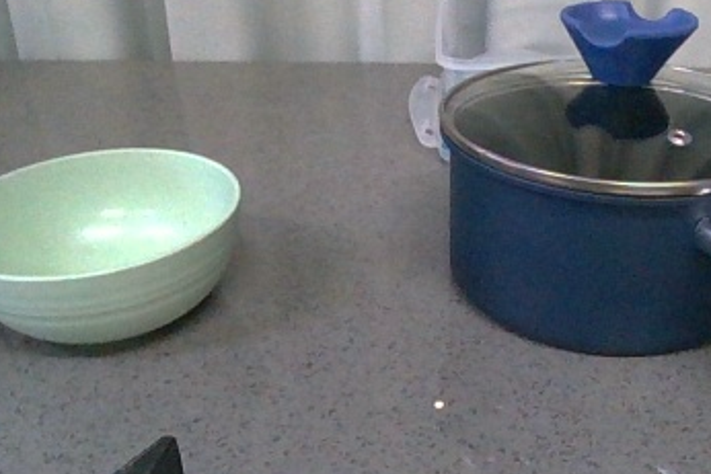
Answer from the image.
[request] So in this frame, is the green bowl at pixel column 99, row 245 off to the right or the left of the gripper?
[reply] Left
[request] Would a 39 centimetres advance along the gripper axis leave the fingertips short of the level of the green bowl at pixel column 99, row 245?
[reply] No
